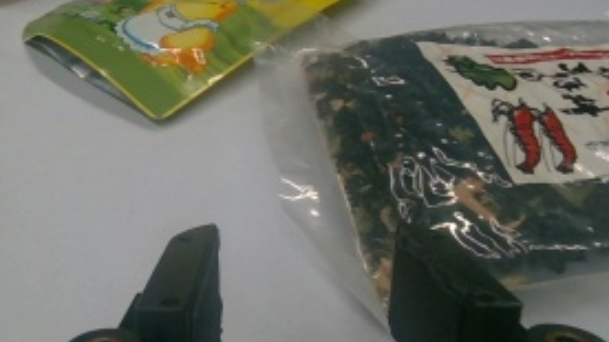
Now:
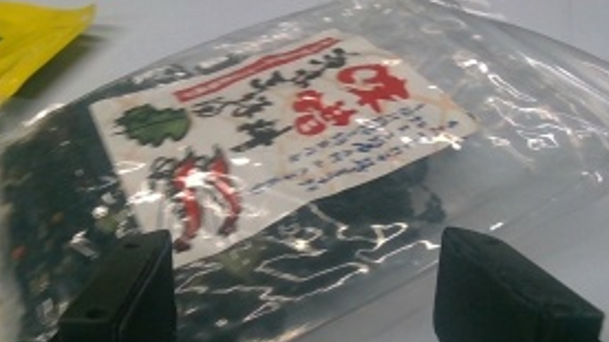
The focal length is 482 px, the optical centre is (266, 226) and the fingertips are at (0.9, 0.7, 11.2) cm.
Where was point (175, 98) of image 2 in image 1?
[488, 59]
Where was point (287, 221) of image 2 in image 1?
out of view
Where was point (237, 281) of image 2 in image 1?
[575, 208]
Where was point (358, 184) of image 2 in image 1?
out of view
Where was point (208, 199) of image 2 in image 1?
[546, 141]
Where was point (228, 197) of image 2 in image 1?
[564, 144]
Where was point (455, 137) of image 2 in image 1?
out of view
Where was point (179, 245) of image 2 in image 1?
[524, 167]
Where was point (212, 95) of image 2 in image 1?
[524, 66]
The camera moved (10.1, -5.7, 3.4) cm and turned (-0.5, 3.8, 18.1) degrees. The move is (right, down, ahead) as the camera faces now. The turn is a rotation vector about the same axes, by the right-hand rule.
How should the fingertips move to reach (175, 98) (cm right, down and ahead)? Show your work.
Same point in image 1: (488, 59)
Lens distortion: small
Without the rotation = (488, 59) rotated by (0.5, -3.8, -18.1) degrees = (390, 4)
Parallax in x = 390 - 175 = 215 px
Pixels from centre = 390 - 266 = 124 px
Depth = (focal length * move right - pixels from centre * move ahead) / parallax = (482 * 10.1 - 124 * 3.4) / 215 = (4868.2 - 421.6) / 215 = 4446.6 / 215 = 20.7 cm
Right of the camera = (x - centre x) * depth / focal length = (175 - 266) * 20.7 / 482 = -3.9 cm
Down from the camera = (y - centre y) * depth / focal length = (98 - 226) * 20.7 / 482 = -5.5 cm
Offset = (right, down, depth) - fingertips = (-3.9, -5.5, 20.7) - (0.9, 0.7, 11.2) = (-4.8, -6.2, 9.5) cm
Would the fingertips close on that exact spot? no
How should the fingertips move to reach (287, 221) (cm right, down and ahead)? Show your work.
Same point in image 1: out of view, so can't triangulate
Depth: about 15.1 cm
Right of the camera = (x - centre x) * depth / focal length = (287 - 266) * 15.1 / 482 = 0.7 cm
Down from the camera = (y - centre y) * depth / focal length = (221 - 226) * 15.1 / 482 = -0.2 cm
Offset = (right, down, depth) - fingertips = (0.7, -0.2, 15.1) - (0.9, 0.7, 11.2) = (-0.2, -0.9, 3.9) cm
Would the fingertips close on that exact spot? no
